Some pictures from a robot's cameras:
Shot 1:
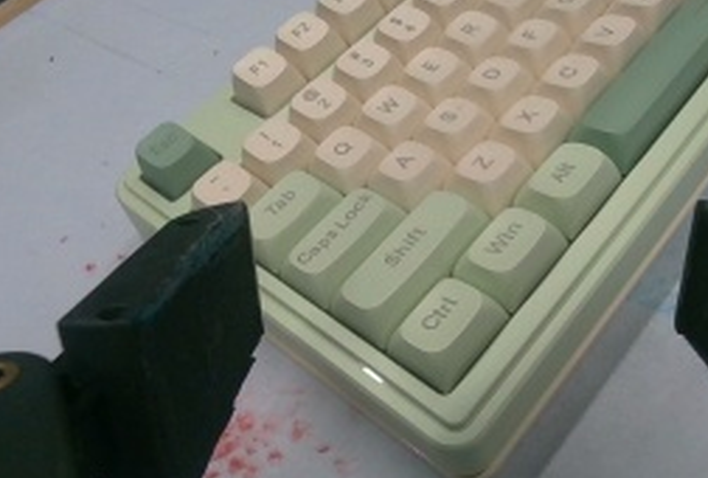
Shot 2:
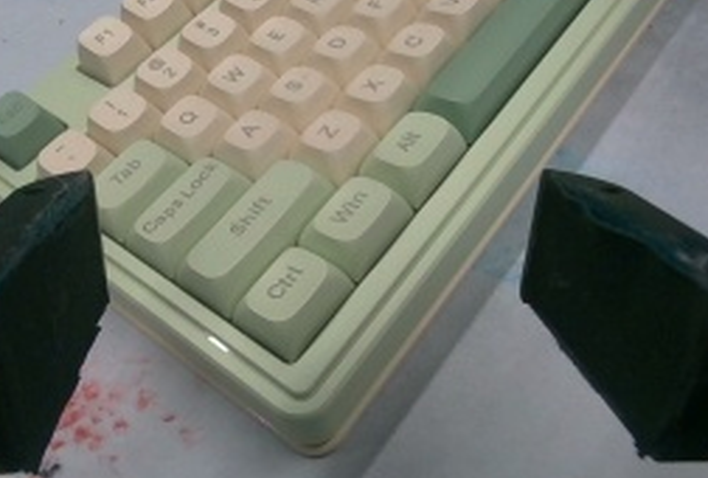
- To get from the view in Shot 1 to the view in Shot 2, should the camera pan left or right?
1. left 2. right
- 2
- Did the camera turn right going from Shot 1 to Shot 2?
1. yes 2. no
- 1
